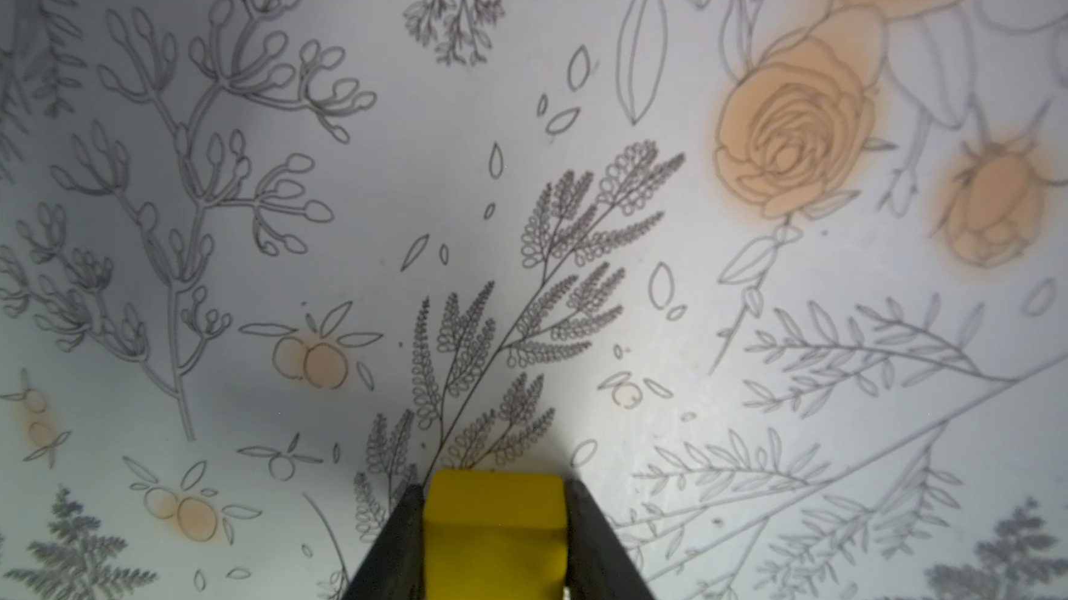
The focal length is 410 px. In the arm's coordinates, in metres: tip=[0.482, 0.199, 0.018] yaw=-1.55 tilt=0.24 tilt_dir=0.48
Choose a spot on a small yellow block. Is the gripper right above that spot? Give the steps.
Small yellow block: pixel (494, 517)
Going straight down, the gripper lands at: (492, 506)
Gap right in the picture ≈ 0.001 m
Gap up in the picture ≈ 0.007 m (measured parallel to the ground, though from here the point appears below the landing spot)
Picture right, in the arm's axes = (cos(yaw), sin(yaw)) = (cos(-1.55), sin(-1.55)) = (0.021, -1.000)
Picture up, in the arm's axes = (-sin(yaw), cos(yaw)) = (1.000, 0.021)
Move = gap right × picture right + gap up × picture up = 0.001 × (0.021, -1.000) + 0.007 × (1.000, 0.021) = (0.007, -0.001) m
New position = tip + move = (0.482, 0.199) + (0.007, -0.001) = (0.489, 0.198) m
Distance to move = √(0.007² + (-0.001)²) = 0.007 m
Lined up (within 0.02 m)? 0.007 < 0.02, so yes
